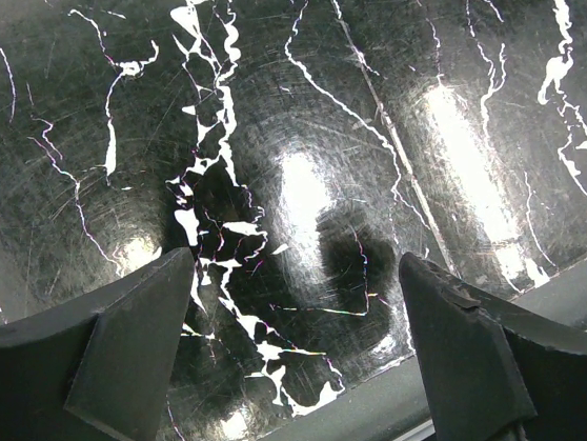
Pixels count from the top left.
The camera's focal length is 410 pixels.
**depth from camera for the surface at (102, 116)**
Roughly 14.8 cm from the viewpoint.

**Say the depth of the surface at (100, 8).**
Looks like 14.6 cm.

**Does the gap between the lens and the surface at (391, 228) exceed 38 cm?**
No

